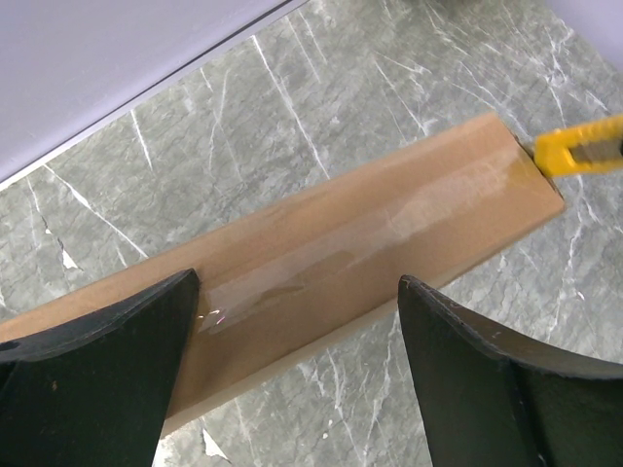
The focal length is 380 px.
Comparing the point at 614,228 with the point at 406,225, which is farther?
the point at 614,228

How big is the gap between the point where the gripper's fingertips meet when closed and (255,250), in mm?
23

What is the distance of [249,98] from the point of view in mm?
385

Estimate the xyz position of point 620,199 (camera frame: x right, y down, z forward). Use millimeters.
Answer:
(334, -39, 405)

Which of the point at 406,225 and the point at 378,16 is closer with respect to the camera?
the point at 406,225

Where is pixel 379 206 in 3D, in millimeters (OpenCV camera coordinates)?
(31, -13, 171)

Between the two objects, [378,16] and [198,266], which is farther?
[378,16]

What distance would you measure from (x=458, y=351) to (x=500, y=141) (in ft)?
0.45

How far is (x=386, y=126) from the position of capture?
39.5 cm

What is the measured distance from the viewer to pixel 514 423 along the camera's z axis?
0.06 meters

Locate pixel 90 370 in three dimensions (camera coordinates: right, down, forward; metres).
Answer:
(-0.046, 0.028, 0.079)

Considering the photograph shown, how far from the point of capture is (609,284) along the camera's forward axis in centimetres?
37.7

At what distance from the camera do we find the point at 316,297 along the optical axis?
155mm

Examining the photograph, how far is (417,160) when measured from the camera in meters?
0.18

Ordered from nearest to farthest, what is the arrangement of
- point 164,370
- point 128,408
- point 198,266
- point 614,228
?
point 128,408 < point 164,370 < point 198,266 < point 614,228

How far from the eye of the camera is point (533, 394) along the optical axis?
2.30 inches

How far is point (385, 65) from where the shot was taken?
416 millimetres

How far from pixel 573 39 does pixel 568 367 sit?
0.55 m

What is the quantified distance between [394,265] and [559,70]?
0.43 metres

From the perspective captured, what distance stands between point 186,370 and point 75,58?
0.970 feet

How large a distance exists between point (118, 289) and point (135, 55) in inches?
11.29

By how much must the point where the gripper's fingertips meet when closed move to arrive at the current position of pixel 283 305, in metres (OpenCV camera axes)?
(-0.005, 0.010, 0.004)

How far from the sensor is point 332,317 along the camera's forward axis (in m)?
0.15

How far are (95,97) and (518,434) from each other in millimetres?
411

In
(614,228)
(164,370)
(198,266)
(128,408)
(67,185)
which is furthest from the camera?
(614,228)

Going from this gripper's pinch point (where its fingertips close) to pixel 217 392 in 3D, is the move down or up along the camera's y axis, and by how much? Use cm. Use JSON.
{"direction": "down", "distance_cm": 4.1}

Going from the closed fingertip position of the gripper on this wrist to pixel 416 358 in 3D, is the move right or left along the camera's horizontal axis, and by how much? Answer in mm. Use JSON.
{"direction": "right", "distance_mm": 40}
